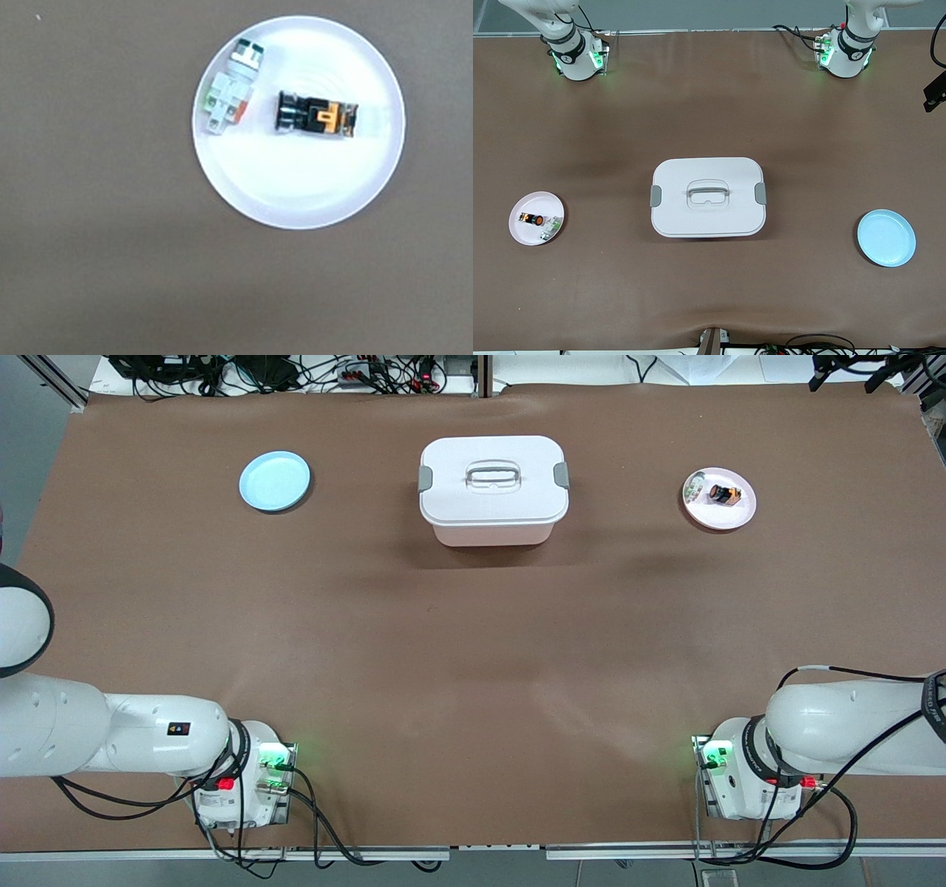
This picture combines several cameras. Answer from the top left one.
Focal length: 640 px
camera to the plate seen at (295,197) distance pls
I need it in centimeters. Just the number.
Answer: 56.8
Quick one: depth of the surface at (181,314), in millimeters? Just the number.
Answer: 592
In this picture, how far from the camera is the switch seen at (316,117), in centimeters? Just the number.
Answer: 52.4
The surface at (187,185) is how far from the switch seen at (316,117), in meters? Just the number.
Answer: 0.137
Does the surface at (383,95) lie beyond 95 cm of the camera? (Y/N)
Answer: N
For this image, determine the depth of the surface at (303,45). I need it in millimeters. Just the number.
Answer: 555
